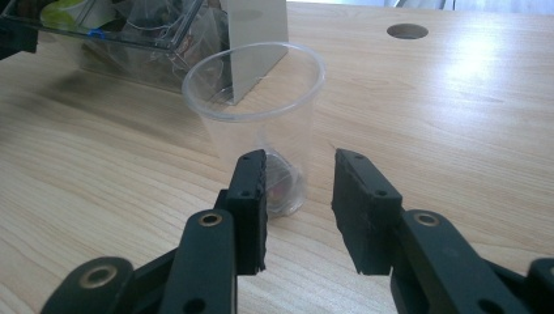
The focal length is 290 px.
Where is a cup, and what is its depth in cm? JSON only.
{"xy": [252, 87], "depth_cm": 17.9}
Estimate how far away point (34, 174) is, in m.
0.243
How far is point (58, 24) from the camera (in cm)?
27.8
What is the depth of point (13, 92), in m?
0.355
